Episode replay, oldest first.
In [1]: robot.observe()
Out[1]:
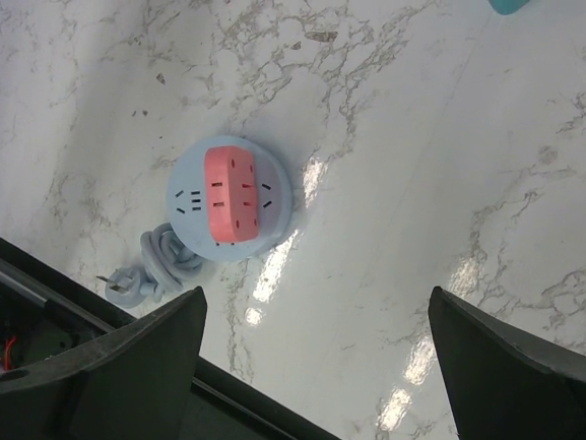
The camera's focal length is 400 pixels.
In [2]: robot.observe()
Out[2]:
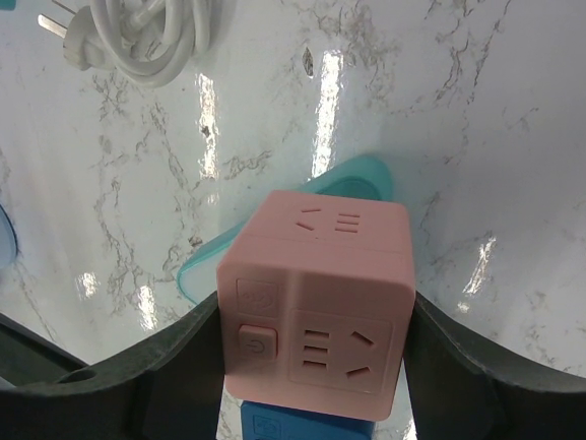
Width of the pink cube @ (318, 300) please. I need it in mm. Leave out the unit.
58
